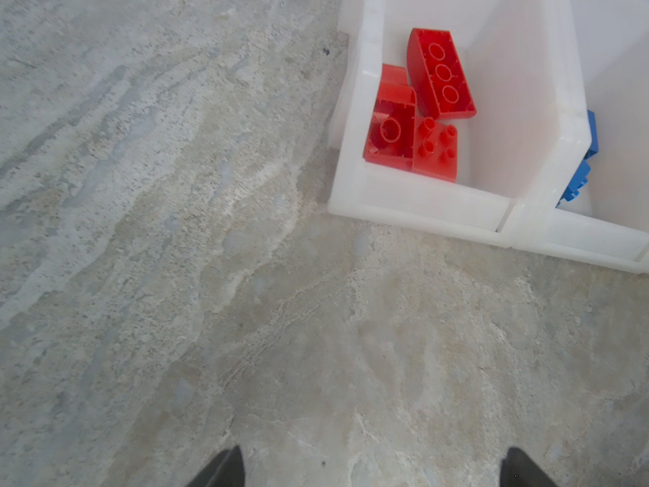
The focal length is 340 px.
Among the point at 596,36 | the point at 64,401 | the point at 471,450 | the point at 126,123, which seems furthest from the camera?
the point at 596,36

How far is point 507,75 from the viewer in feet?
0.727

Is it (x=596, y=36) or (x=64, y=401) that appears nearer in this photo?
(x=64, y=401)

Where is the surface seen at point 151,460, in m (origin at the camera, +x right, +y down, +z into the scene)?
(-0.077, 0.092, 0.160)

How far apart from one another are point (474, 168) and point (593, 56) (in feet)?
0.495

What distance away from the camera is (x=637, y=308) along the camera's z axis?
24.6cm

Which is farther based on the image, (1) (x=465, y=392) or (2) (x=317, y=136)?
(2) (x=317, y=136)

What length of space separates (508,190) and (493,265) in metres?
0.055

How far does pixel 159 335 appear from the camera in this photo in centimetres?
17.7

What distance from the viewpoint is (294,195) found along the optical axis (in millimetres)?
214

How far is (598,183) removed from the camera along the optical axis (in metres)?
0.263

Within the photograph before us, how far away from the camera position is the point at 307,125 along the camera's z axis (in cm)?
23.1

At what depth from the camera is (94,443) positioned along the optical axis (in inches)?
6.27

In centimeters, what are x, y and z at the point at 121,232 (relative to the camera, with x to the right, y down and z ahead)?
(-10.0, -0.4, 18.9)

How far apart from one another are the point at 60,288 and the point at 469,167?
0.828 ft

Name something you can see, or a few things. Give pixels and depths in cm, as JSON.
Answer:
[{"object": "marbled table", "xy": [105, 276], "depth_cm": 18.1}]

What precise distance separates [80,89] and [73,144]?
0.102 ft

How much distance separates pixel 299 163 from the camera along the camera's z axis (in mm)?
222
